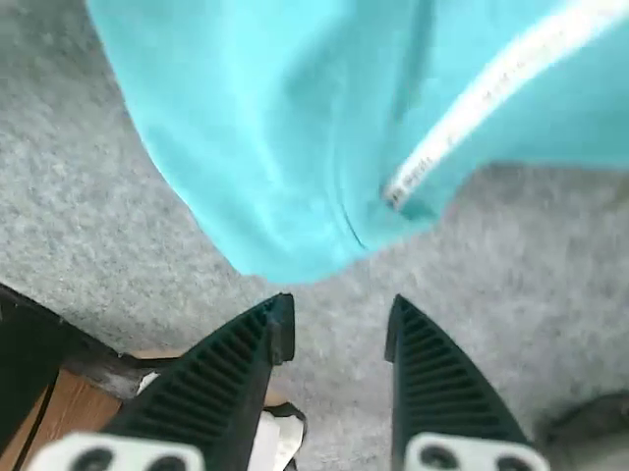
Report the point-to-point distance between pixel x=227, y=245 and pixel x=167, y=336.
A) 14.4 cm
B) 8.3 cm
B)
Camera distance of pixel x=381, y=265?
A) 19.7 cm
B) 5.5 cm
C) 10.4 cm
A)
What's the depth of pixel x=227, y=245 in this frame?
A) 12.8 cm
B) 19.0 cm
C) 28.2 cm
B)
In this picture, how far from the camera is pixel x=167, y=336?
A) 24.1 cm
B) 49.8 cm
A)
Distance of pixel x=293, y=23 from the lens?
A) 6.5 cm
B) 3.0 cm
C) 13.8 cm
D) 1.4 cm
C)
